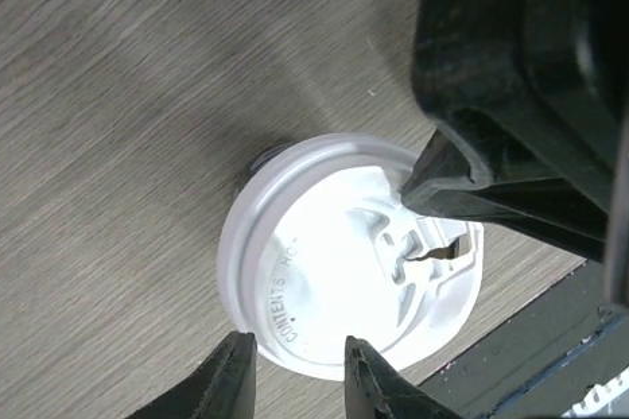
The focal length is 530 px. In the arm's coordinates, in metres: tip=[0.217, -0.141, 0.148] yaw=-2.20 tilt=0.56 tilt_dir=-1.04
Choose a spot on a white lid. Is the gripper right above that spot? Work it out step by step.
White lid: pixel (322, 243)
Spot straight below the gripper: (283, 319)
Gap right in the picture ~ 0.014 m
Gap up in the picture ~ 0.024 m
Picture right, in the arm's axes = (cos(yaw), sin(yaw)) = (cos(-2.20), sin(-2.20)) = (-0.589, -0.808)
Picture up, in the arm's axes = (-sin(yaw), cos(yaw)) = (0.808, -0.589)
Move = gap right * picture right + gap up * picture up = 0.014 * (-0.589, -0.808) + 0.024 * (0.808, -0.589) = (0.011, -0.025) m
New position = tip + move = (0.217, -0.141) + (0.011, -0.025) = (0.228, -0.166) m
Length of the move = sqrt(0.011**2 + (-0.025)**2) = 0.027 m
Lined up (within 0.02 m)? 0.027 >= 0.02, so no
